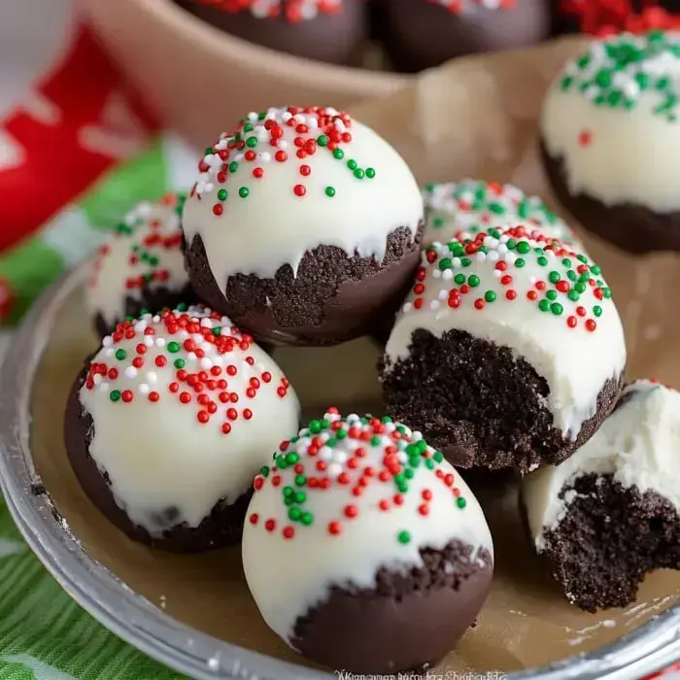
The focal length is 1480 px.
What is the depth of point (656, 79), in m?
0.275
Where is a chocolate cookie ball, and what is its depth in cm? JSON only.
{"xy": [366, 546], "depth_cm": 20.2}
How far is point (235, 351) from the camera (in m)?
0.232
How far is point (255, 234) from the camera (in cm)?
22.5
